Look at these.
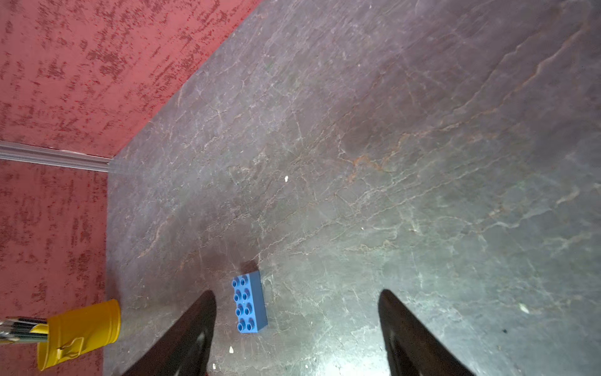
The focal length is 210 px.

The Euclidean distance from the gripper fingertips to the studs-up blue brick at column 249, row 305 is 20.0 cm.
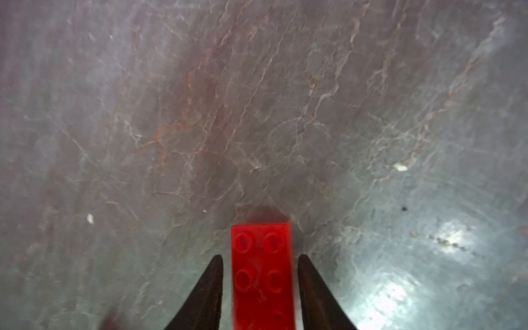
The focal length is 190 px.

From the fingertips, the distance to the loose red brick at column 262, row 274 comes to 0.4 cm.
